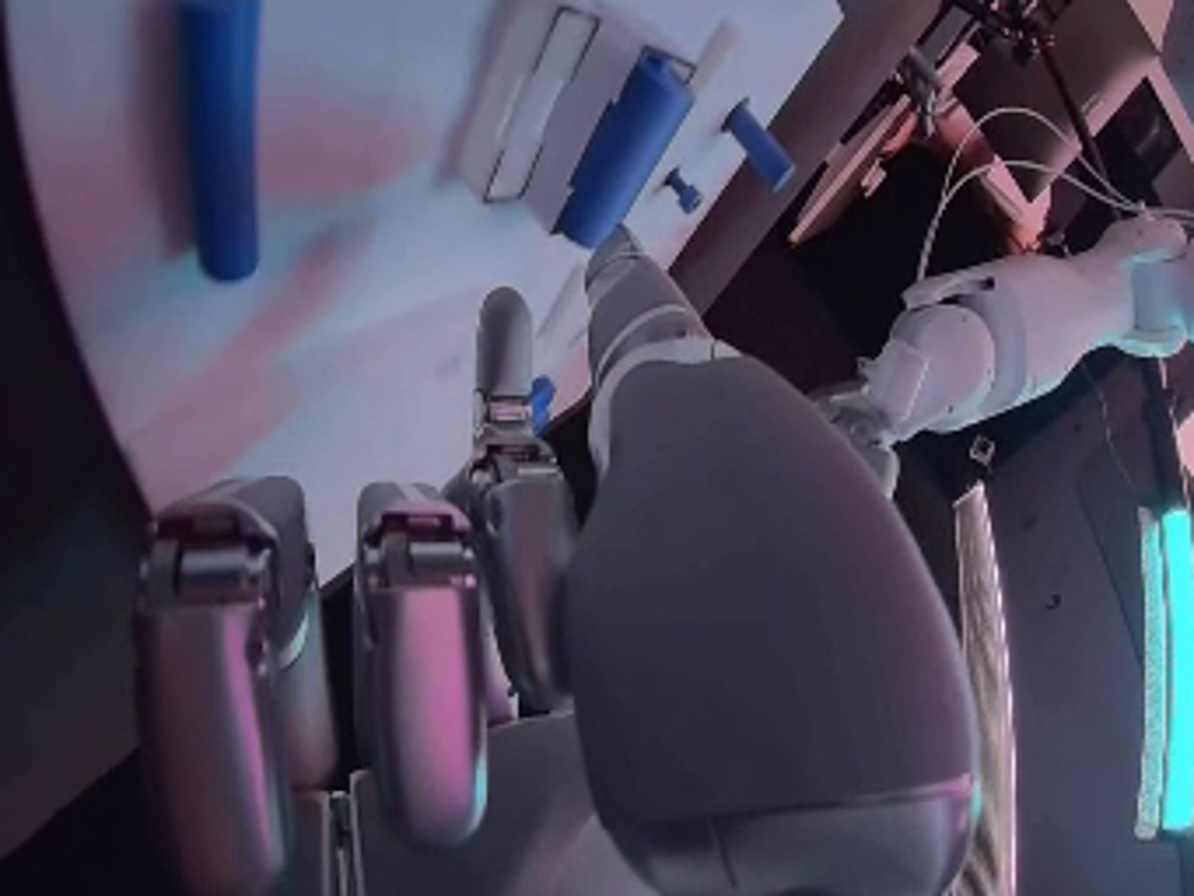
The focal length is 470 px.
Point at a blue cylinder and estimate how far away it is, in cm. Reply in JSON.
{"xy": [628, 145], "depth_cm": 14.4}
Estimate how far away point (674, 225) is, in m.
0.314
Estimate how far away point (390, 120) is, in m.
0.105
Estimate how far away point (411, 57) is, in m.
0.096
